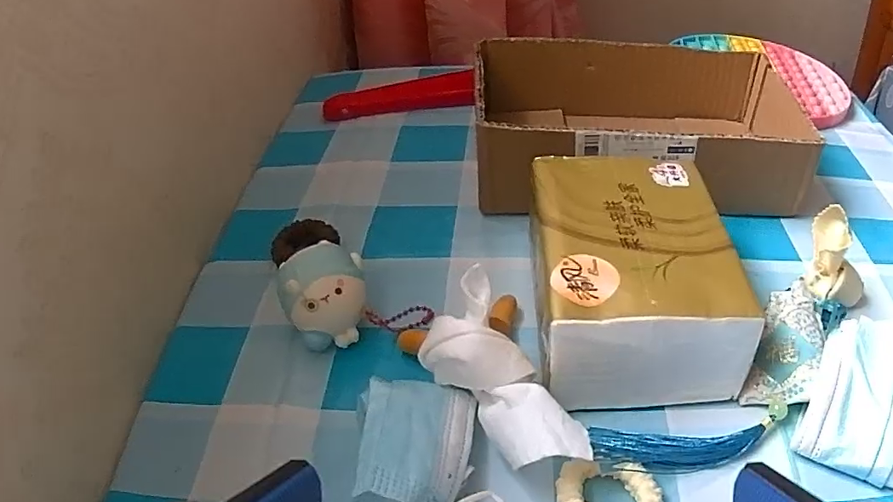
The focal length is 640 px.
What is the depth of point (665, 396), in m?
0.296
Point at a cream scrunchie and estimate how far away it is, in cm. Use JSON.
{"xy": [610, 501], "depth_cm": 26.6}
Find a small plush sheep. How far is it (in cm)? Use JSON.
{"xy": [321, 295], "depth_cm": 30.6}
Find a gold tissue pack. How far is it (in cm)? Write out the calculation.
Location: (643, 278)
Edge pixels: (538, 286), (744, 270)
Span in pixels = √((744 - 538)² + (286 - 270)²) = 207 px
Physical span ≈ 9.6 cm
Distance from the camera = focal length · physical span / span in pixels = 640 · 9.6 / 207 = 29.7 cm
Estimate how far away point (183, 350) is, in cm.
32.7
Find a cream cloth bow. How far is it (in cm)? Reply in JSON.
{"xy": [834, 261], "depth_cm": 32.8}
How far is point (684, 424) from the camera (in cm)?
29.6
